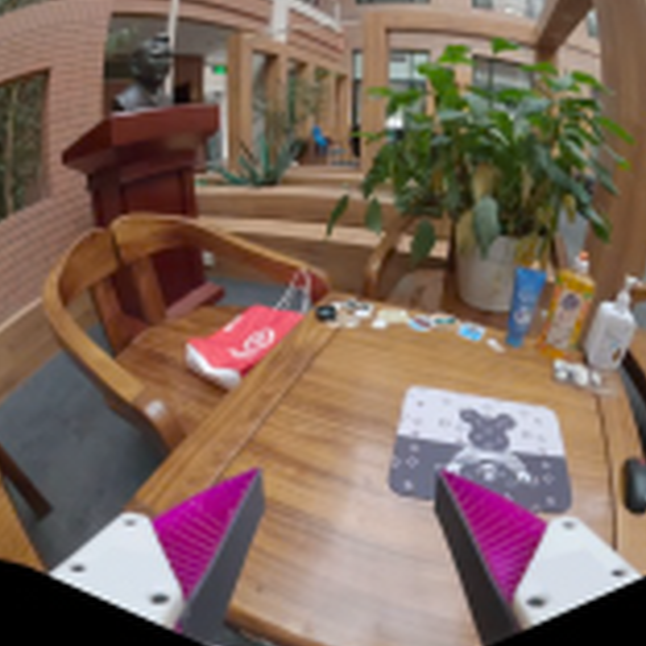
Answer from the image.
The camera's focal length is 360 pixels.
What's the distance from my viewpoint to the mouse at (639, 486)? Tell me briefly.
Close to 30.9 centimetres.
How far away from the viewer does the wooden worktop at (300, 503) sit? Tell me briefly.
The depth is 38.7 centimetres.
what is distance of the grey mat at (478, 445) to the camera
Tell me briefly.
The camera is 44.9 centimetres from the grey mat at (478, 445).
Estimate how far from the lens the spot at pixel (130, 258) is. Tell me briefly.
Depth: 96.9 centimetres.
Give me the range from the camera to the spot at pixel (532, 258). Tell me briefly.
The depth is 92.5 centimetres.
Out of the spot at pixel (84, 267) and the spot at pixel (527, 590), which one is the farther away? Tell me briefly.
Probably the spot at pixel (84, 267).
